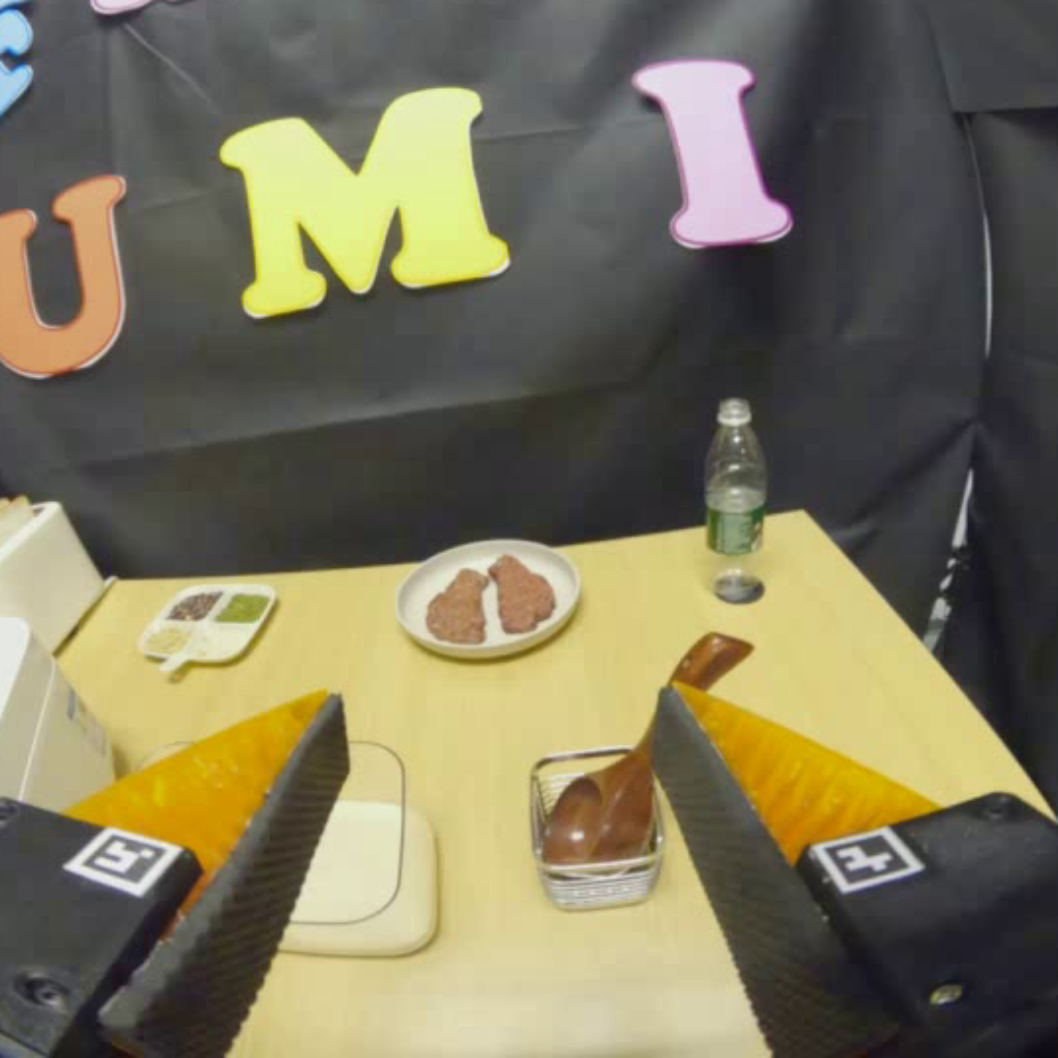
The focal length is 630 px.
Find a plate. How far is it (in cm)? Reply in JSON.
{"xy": [476, 555], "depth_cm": 74.3}
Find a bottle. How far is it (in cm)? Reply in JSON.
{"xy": [738, 470], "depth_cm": 56.3}
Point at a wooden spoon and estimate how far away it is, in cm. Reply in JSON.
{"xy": [598, 824], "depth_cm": 29.4}
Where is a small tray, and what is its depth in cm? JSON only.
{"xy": [187, 638], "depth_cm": 64.3}
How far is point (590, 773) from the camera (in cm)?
32.9
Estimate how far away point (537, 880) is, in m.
0.33
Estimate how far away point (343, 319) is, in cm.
79.0
